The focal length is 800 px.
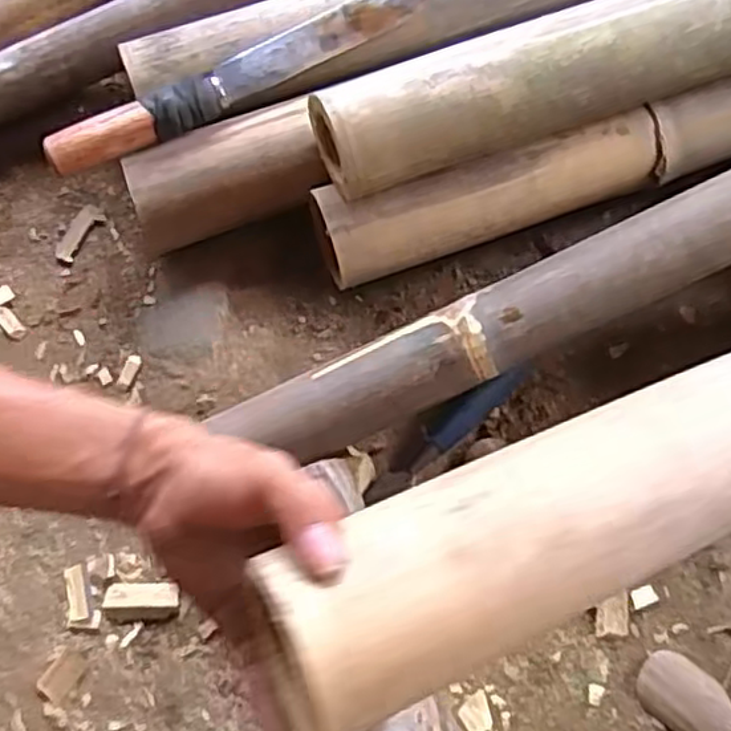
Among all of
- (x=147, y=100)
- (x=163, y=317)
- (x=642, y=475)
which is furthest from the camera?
(x=163, y=317)

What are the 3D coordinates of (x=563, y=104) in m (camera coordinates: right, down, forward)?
(0.141, -0.189, 0.560)

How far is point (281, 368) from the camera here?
0.643 meters

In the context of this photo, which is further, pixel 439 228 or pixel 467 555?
pixel 439 228

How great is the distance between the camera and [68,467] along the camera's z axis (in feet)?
1.286

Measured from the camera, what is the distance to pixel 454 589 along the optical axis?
1.192ft

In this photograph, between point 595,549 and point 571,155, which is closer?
point 595,549

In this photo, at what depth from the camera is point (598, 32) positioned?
54.7 cm

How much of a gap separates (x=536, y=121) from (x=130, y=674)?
1.536ft

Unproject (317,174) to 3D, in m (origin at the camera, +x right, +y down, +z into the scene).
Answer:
(-0.038, -0.151, 0.610)

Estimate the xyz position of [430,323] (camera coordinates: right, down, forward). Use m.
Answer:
(0.044, -0.034, 0.575)

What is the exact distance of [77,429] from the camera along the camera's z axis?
1.292 ft

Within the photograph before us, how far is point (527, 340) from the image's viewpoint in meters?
0.569

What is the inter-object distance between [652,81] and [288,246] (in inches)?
13.07

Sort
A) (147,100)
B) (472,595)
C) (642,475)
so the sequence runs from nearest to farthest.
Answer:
(472,595) → (642,475) → (147,100)

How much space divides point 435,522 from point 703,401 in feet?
0.532

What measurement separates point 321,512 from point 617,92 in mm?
390

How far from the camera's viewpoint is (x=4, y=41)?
654 millimetres

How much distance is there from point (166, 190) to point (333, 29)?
0.189 meters

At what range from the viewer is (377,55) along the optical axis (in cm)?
63.5

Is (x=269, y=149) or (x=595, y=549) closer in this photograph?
(x=595, y=549)

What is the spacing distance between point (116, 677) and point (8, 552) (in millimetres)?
114

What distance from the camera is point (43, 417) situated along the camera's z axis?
0.389 m
